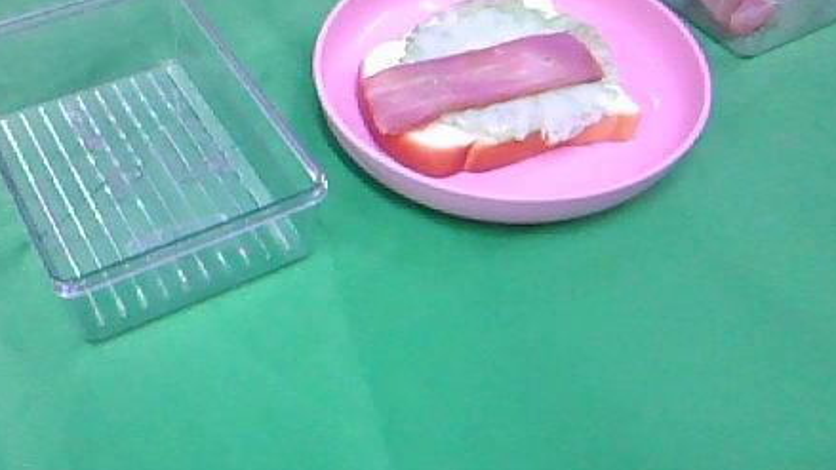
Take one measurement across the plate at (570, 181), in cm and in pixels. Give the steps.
Physical span ~ 20.7 cm
Edge pixels: (317, 84), (709, 84)
Span in pixels = 709 - 317 = 392 px
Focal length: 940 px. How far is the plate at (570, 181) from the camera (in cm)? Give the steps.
Depth = focal length * physical span / span in pixels = 940 * 20.7 / 392 = 49.6 cm
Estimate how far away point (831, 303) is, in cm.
45.0
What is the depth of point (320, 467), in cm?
39.9
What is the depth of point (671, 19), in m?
0.528
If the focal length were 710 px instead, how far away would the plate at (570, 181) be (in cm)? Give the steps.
Depth = focal length * physical span / span in pixels = 710 * 20.7 / 392 = 37.5 cm
